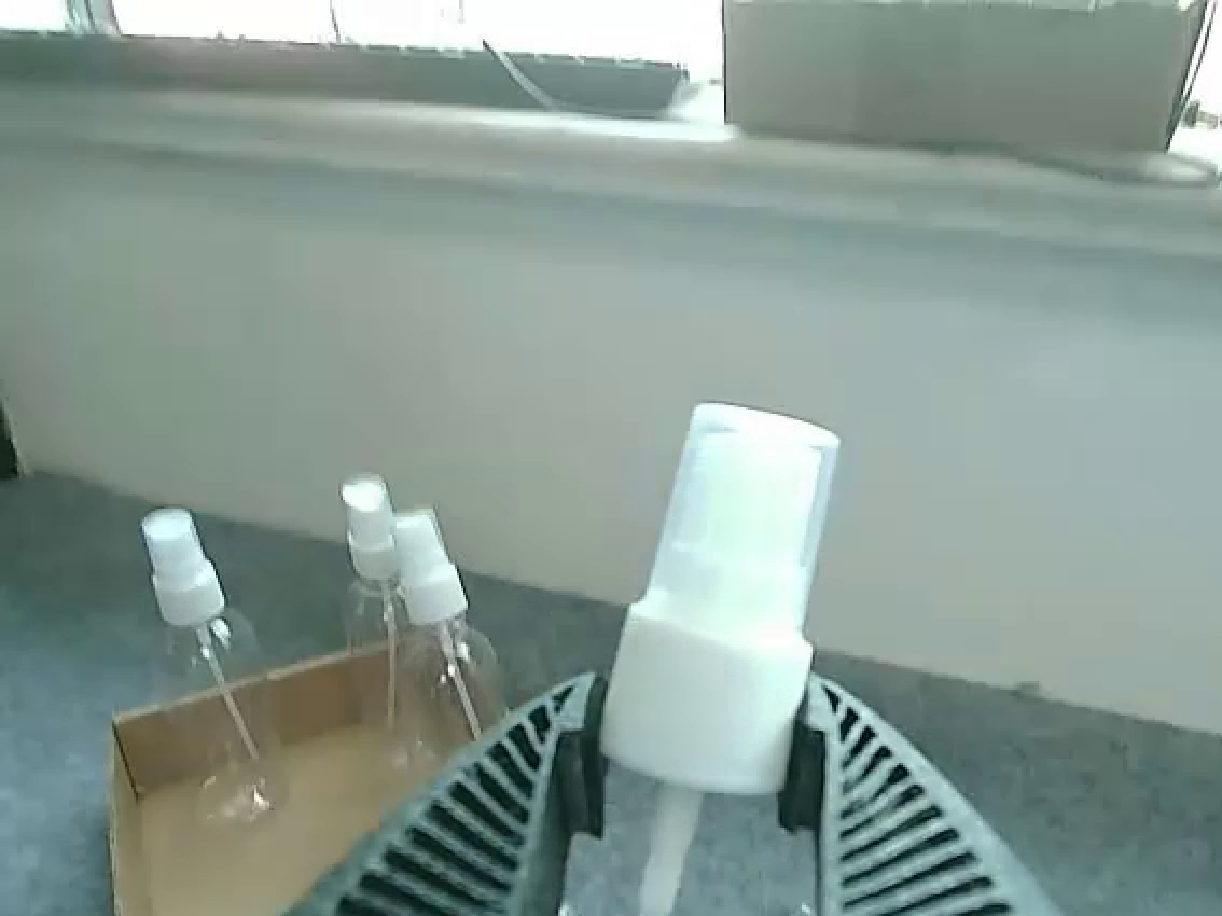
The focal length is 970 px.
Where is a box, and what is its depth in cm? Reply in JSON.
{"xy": [936, 74], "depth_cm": 37.7}
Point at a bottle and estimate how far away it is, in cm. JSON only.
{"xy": [227, 738], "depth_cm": 42.2}
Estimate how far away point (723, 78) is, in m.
0.409
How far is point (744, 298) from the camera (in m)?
0.477
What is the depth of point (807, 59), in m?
0.391
